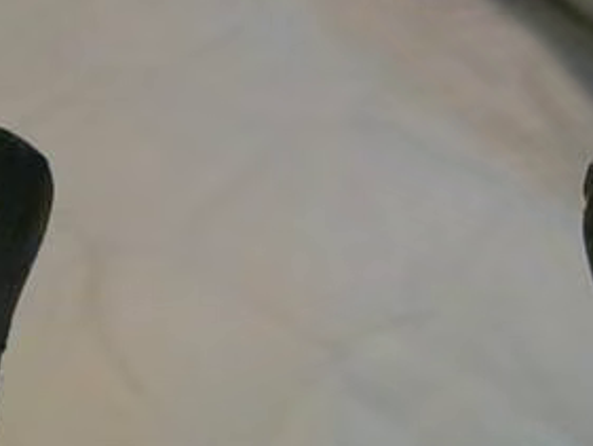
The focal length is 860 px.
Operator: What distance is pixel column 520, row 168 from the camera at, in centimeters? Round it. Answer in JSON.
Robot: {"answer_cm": 39}
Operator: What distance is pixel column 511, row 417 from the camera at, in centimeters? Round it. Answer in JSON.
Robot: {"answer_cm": 32}
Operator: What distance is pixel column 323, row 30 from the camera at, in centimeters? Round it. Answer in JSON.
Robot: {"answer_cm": 48}
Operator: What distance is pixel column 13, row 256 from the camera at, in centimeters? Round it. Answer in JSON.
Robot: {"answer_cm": 9}
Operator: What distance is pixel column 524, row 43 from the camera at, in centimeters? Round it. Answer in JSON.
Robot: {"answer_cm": 45}
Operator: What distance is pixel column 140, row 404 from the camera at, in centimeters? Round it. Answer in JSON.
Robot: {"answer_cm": 33}
